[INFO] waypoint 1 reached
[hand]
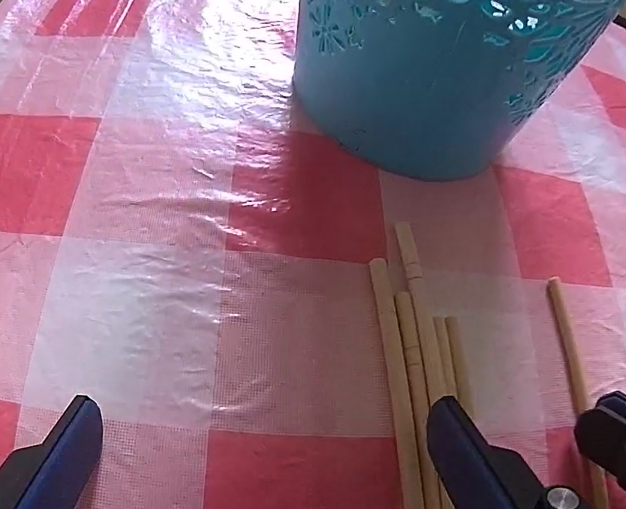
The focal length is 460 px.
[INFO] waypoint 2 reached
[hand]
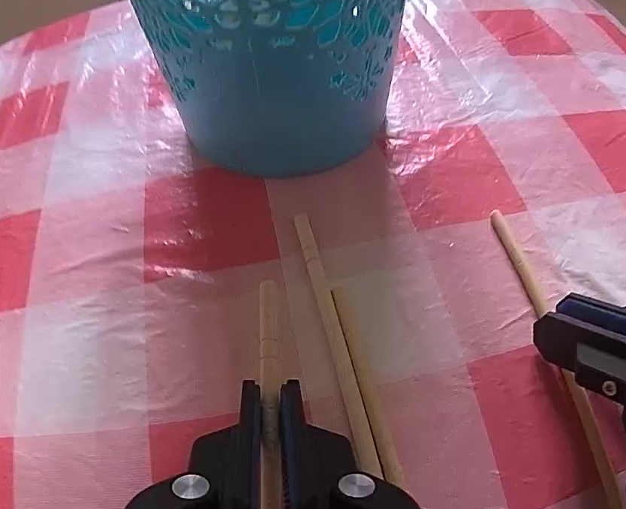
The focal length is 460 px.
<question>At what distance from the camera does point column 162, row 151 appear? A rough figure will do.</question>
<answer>Around 22 cm.</answer>
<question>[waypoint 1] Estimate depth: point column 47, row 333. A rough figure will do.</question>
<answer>Its depth is about 12 cm.</answer>
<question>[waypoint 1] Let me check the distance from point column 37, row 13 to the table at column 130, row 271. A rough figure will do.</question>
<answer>17 cm</answer>
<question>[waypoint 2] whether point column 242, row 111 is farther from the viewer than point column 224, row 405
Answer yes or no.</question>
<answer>yes</answer>
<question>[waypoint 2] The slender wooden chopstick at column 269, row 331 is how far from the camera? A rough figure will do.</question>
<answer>It's roughly 16 cm from the lens.</answer>
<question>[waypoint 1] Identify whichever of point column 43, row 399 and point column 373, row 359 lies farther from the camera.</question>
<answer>The farther one is point column 373, row 359.</answer>
